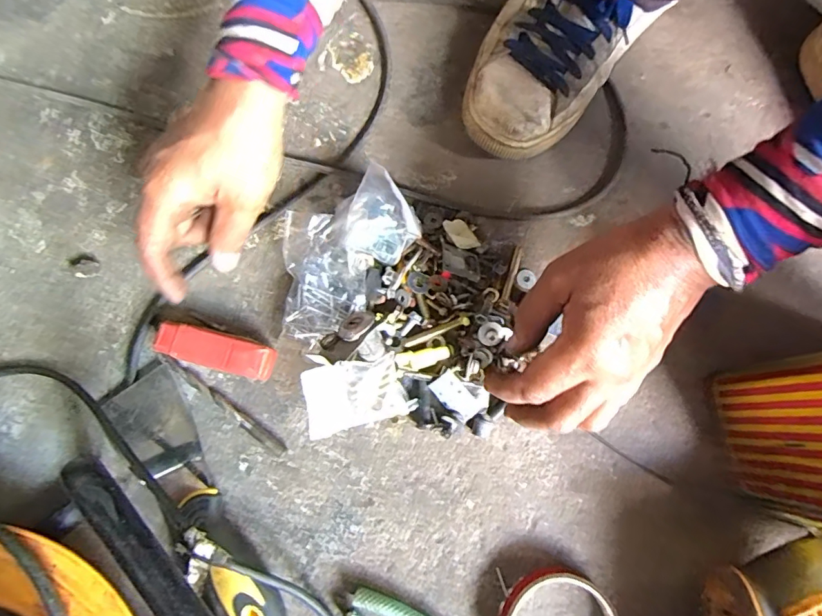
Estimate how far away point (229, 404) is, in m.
0.349
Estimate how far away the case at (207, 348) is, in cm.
35.5
